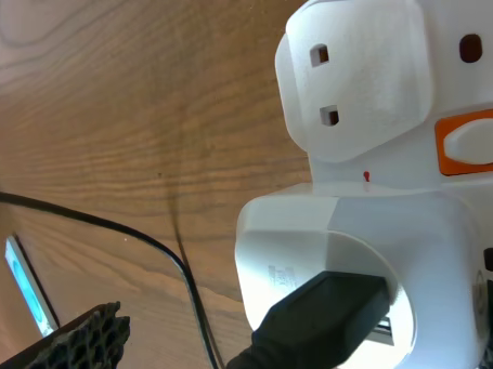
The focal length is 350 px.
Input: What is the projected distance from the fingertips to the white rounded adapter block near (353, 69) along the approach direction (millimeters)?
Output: 35 mm
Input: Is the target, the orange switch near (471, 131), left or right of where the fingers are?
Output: right
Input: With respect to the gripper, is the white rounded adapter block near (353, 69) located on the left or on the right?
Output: right
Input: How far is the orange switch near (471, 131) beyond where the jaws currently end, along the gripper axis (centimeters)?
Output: 1.7 cm
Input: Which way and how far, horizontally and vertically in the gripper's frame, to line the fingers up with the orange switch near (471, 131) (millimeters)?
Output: 49 mm to the right and 48 mm up
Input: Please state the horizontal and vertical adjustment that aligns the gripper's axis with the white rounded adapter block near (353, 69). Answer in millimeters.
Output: 21 mm to the right and 61 mm up
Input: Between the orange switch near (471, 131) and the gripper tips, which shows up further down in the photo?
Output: the gripper tips
